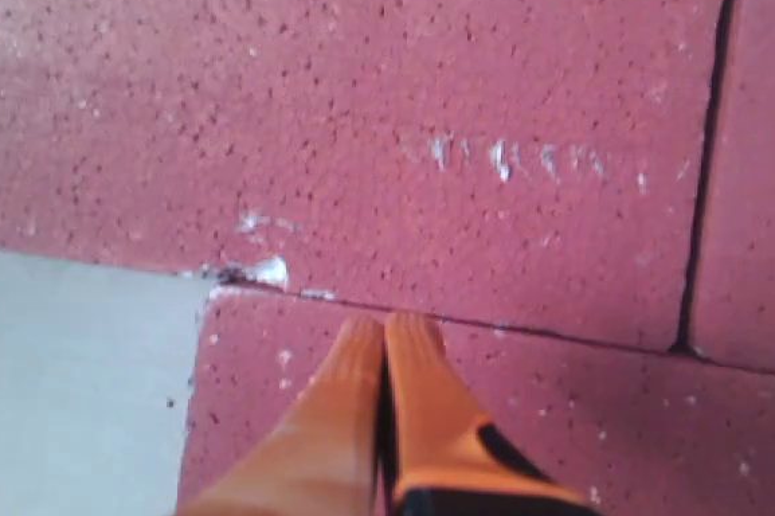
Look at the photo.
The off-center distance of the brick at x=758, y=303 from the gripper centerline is 92 millimeters right.
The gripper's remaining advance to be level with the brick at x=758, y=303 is 43 millimeters.
